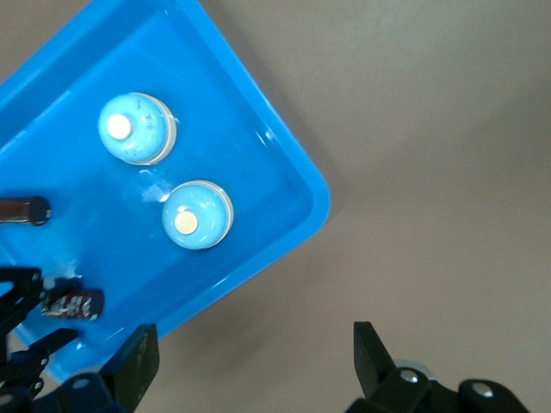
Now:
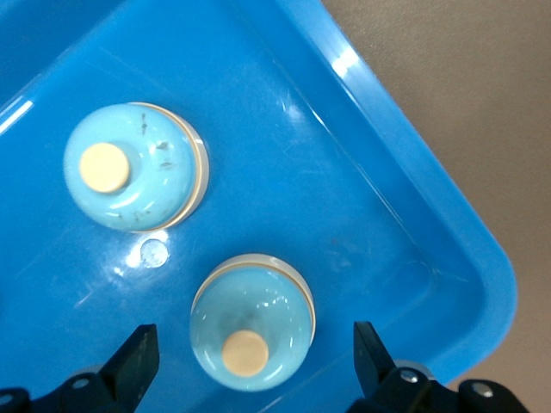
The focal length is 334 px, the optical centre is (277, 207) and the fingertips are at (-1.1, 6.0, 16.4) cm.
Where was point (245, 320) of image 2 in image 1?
[187, 207]
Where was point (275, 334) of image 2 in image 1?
[202, 214]
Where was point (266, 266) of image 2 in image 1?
[203, 184]
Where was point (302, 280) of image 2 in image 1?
[224, 195]
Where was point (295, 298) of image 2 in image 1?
[215, 200]
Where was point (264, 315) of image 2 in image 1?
[197, 205]
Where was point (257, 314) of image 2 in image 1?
[194, 204]
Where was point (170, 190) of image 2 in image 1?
[152, 140]
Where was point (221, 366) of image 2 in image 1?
[174, 228]
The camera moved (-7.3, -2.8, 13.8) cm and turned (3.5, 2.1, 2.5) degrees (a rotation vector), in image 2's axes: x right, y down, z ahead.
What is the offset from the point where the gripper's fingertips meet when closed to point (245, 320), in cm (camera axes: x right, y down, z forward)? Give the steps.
In image 1: (187, 207)
Lens distortion: small
With the camera's turn undone = (187, 207) rotated by (-3.5, -2.1, -2.5) degrees = (174, 232)
Parallax in y = 232 - 320 = -88 px
Pixels from centre = 232 - 207 = 25 px
Depth = (focal length * move down - pixels from centre * move ahead) / parallax = (334 * (-2.8) - 25 * 13.8) / (-88) = (-935.2 - 345) / (-88) = -1280.2 / (-88) = 14.5 cm
Right of the camera = (x - centre x) * depth / focal length = (245 - 277) * 14.5 / 334 = -1.4 cm
Down from the camera = (y - centre y) * depth / focal length = (320 - 207) * 14.5 / 334 = 4.9 cm
Offset = (right, down, depth) - fingertips = (-1.4, 4.9, 14.5) - (-1.1, 6.0, 16.4) = (-0.3, -1.1, -1.9) cm
Between the fingers? maybe
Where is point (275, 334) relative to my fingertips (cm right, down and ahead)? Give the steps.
In image 1: (202, 214)
Lens distortion: small
With the camera's turn undone = (202, 214) rotated by (-3.5, -2.1, -2.5) degrees = (190, 238)
Parallax in y = 238 - 334 = -96 px
Pixels from centre = 238 - 207 = 31 px
Depth = (focal length * move down - pixels from centre * move ahead) / parallax = (334 * (-2.8) - 31 * 13.8) / (-96) = (-935.2 - 427.8) / (-96) = -1363 / (-96) = 14.2 cm
Right of the camera = (x - centre x) * depth / focal length = (275 - 277) * 14.2 / 334 = -0.1 cm
Down from the camera = (y - centre y) * depth / focal length = (334 - 207) * 14.2 / 334 = 5.4 cm
Offset = (right, down, depth) - fingertips = (-0.1, 5.4, 14.2) - (-1.1, 6.0, 16.4) = (1.0, -0.6, -2.2) cm
Between the fingers? yes
